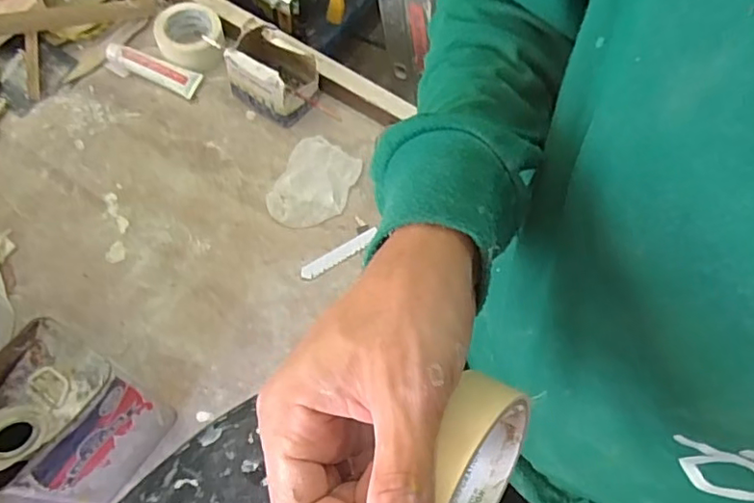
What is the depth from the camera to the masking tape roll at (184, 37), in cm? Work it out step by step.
Edges: (153, 37), (224, 37)
Physical size across the view ≈ 12.0 cm
Apparent size = 224 - 153 = 71 px
Focal length ≈ 580 px
Depth = focal length * physical size / apparent size = 580 * 12.0 / 71 = 98.0 cm
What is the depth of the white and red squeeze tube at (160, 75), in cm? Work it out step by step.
Edges: (106, 53), (198, 88)
Physical size across the view ≈ 16.5 cm
Apparent size = sqrt((198 - 106)^2 + (88 - 53)^2) = 98 px
Depth = focal length * physical size / apparent size = 580 * 16.5 / 98 = 97.7 cm
